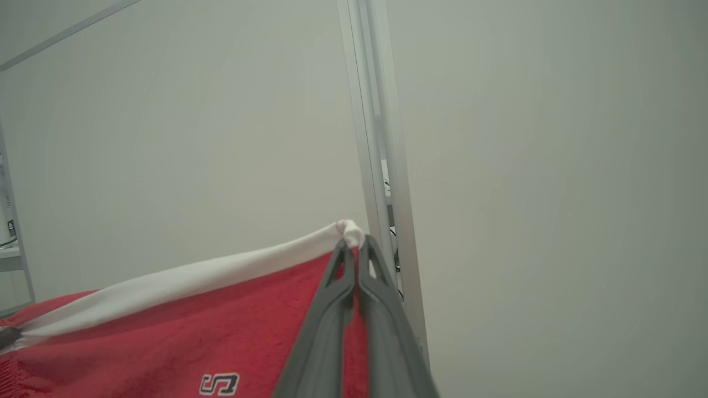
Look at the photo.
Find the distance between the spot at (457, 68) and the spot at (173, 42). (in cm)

approximately 55.1 cm

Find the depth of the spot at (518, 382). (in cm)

approximately 43.3 cm

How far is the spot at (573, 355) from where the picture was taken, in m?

approximately 0.404 m

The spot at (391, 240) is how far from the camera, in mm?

approximately 484 mm

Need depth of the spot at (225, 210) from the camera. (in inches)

approximately 22.6 in

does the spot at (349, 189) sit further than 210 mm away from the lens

yes

